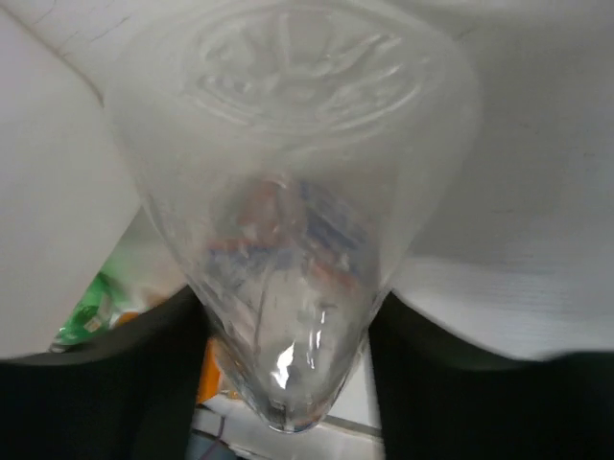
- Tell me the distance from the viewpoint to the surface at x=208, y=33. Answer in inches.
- 4.4 inches
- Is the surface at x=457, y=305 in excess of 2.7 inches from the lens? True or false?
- true
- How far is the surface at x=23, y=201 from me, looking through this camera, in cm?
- 13.6 centimetres
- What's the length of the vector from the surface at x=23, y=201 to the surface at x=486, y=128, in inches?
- 6.2 inches
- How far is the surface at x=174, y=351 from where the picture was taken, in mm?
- 91 millimetres
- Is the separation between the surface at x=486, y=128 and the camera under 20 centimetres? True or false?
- true
